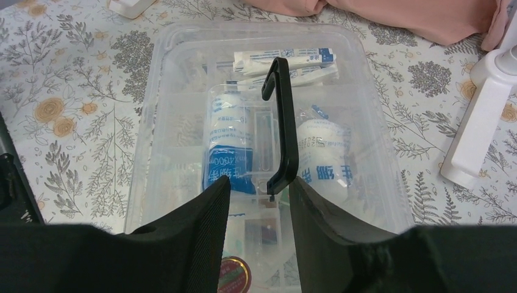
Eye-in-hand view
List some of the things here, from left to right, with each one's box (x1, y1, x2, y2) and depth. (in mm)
1. clear plastic container: [125, 22, 413, 292], 174 mm
2. white plastic object: [441, 46, 517, 189], 325 mm

